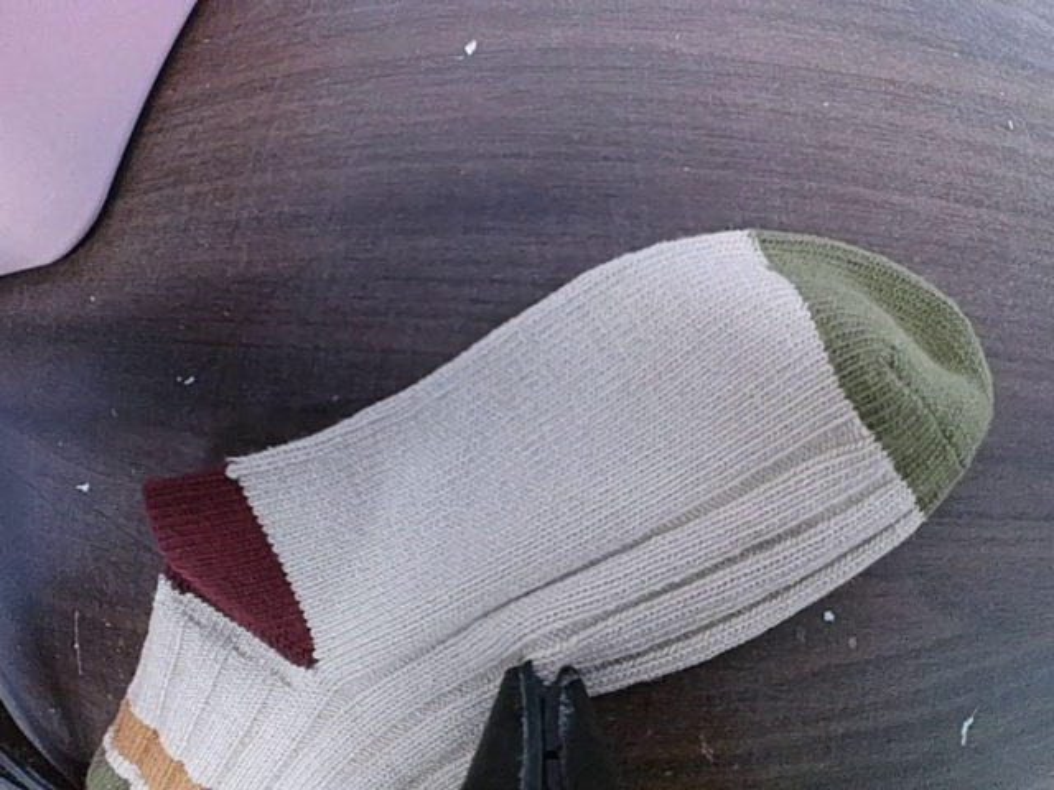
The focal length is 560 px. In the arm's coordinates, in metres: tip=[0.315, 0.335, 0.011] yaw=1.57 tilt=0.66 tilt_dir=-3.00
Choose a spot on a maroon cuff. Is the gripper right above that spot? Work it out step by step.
Maroon cuff: at (221, 558)
Where the gripper would land: (546, 684)
Error right in the picture ≈ -0.063 m
Error up in the picture ≈ 0.023 m
Picture right, in the arm's axes = (cos(yaw), sin(yaw)) = (cos(1.57), sin(1.57)) = (0.001, 1.000)
Picture up, in the arm's axes = (-sin(yaw), cos(yaw)) = (-1.000, 0.001)
Move = error right × picture right + error up × picture up = -0.063 × (0.001, 1.000) + 0.023 × (-1.000, 0.001) = (-0.023, -0.063) m
Target = tip + move = (0.315, 0.335) + (-0.023, -0.063) = (0.292, 0.272) m
Distance to move = √((-0.023)² + (-0.063)²) = 0.067 m
Lined up (within 0.02 m)? 0.067 ≥ 0.02, so no
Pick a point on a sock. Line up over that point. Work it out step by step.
Sock: at (664, 460)
Where the gripper would land: (546, 684)
Error right in the picture ≈ 0.022 m
Error up in the picture ≈ 0.041 m
Picture right, in the arm's axes = (cos(yaw), sin(yaw)) = (cos(1.57), sin(1.57)) = (0.001, 1.000)
Picture up, in the arm's axes = (-sin(yaw), cos(yaw)) = (-1.000, 0.001)
Move = error right × picture right + error up × picture up = 0.022 × (0.001, 1.000) + 0.041 × (-1.000, 0.001) = (-0.041, 0.022) m
Target = tip + move = (0.315, 0.335) + (-0.041, 0.022) = (0.274, 0.357) m
Distance to move = √((-0.041)² + 0.022²) = 0.047 m
Lined up before the move (within 0.02 m)? 0.047 ≥ 0.02, so no
